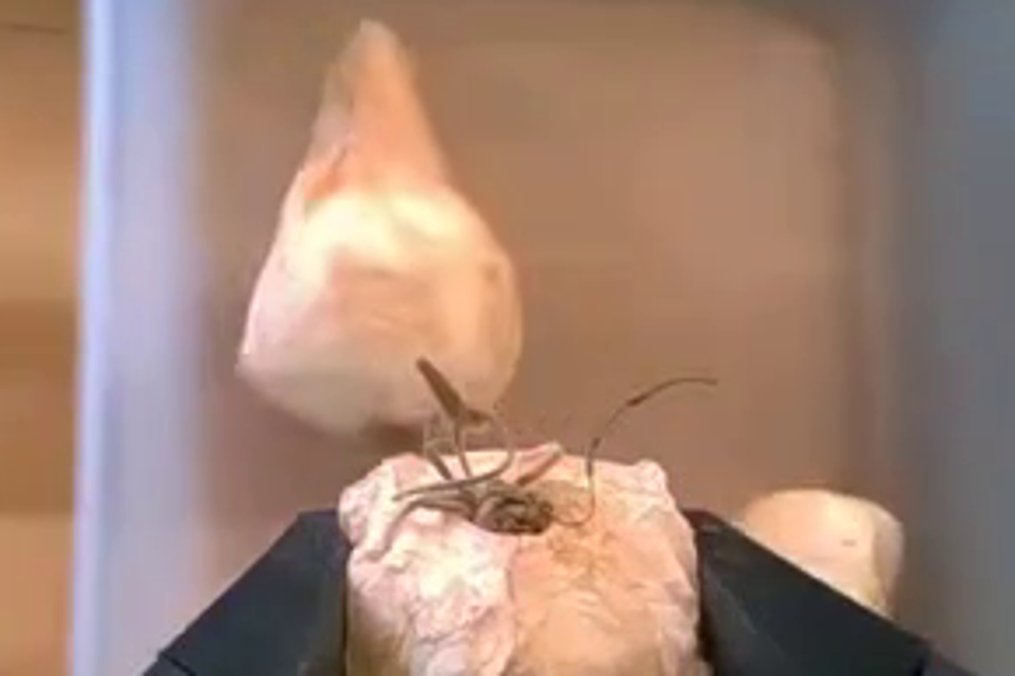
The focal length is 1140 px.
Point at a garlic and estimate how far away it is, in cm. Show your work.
Position in the image: (390, 278)
Opposite edges: (286, 205), (514, 284)
Size in the image = √((514 − 286)² + (284 − 205)²) = 241 px
Actual size ≈ 3.4 cm
Distance = focal length × actual size ÷ size in the image = 1140 × 3.4 ÷ 241 = 16.1 cm
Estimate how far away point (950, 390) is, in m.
0.181
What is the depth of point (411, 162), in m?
0.164
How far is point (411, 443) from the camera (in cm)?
16.6
